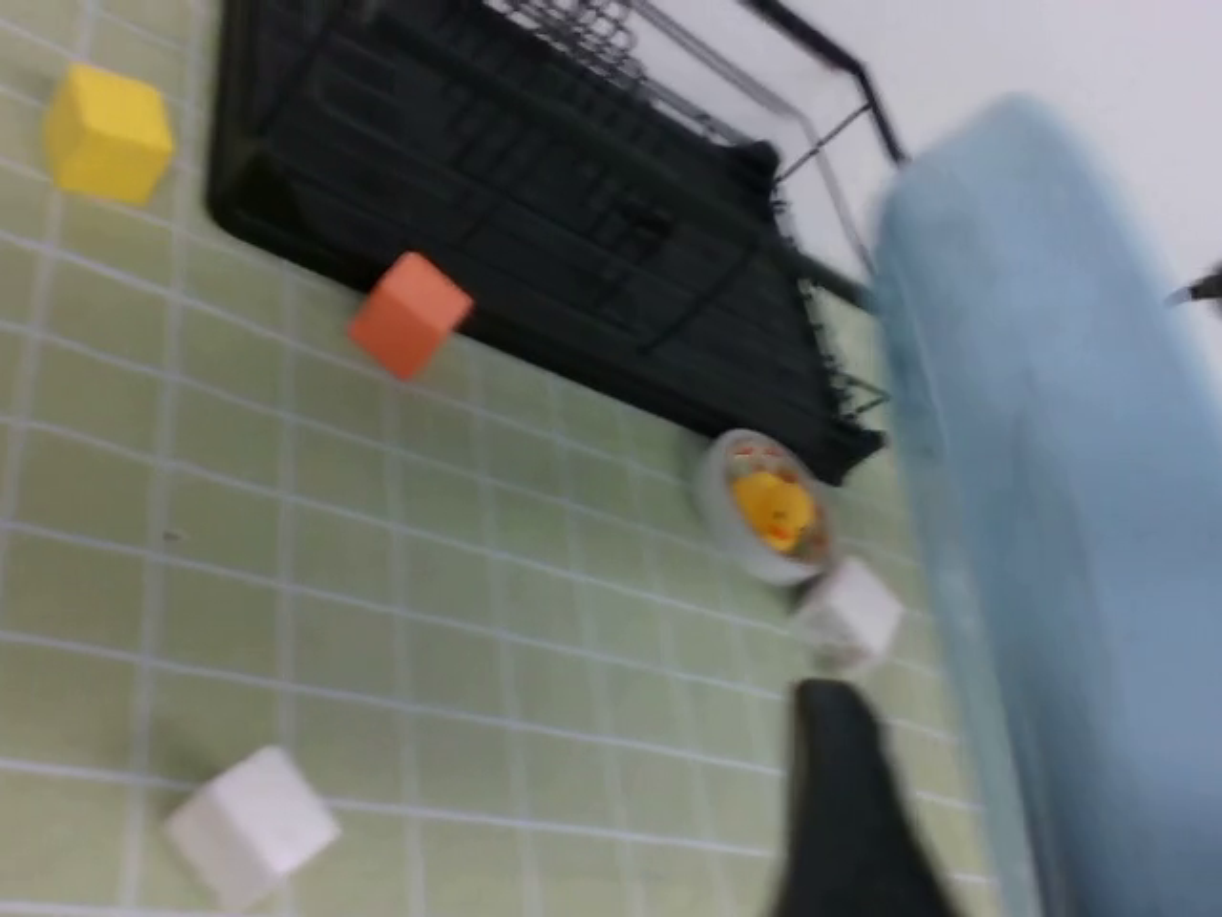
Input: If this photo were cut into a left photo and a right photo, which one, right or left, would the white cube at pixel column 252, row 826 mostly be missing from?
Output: right
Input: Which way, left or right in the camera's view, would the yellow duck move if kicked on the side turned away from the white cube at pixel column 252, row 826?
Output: left
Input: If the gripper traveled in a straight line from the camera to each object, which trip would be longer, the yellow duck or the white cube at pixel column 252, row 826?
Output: the yellow duck
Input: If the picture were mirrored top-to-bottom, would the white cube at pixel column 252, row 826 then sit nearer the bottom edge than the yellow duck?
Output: no
